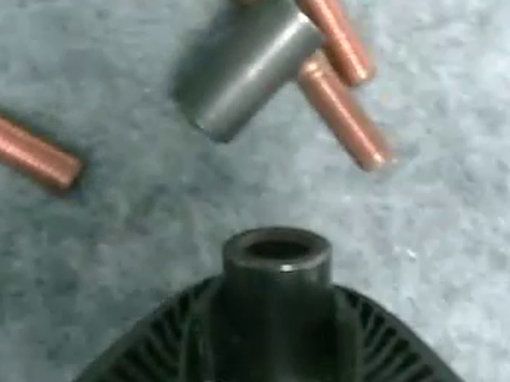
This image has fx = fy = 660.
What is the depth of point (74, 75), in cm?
15.3
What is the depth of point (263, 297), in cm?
11.0
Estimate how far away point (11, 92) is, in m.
0.149
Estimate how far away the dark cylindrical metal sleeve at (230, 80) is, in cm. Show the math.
True size ≈ 3.4 cm
Edges: (191, 120), (300, 12)
Size in pixels = √((300 - 191)² + (120 - 12)²) = 153 px
Depth = focal length × true size / size in pixels = 660 × 3.4 / 153 = 14.7 cm
